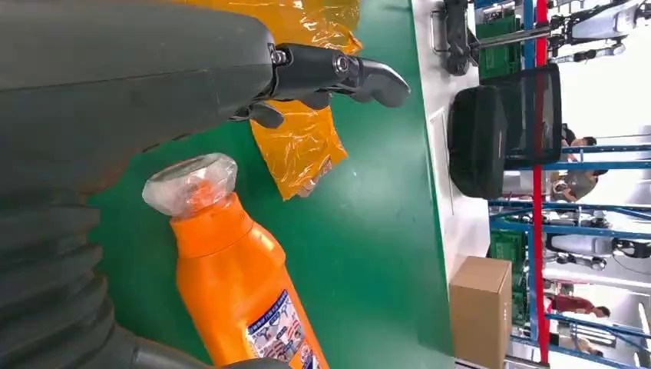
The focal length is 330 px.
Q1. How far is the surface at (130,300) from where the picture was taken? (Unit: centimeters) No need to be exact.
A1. 22 cm.

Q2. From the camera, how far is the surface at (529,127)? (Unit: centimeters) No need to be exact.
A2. Roughly 139 cm.

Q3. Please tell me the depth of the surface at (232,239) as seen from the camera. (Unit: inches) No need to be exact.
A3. 9 in from the camera.

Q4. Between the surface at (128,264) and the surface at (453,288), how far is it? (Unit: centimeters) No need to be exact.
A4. They're about 76 cm apart.

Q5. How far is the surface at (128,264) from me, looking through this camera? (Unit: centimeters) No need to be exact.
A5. The surface at (128,264) sits about 22 cm away.

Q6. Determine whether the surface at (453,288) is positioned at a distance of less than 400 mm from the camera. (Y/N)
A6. N.

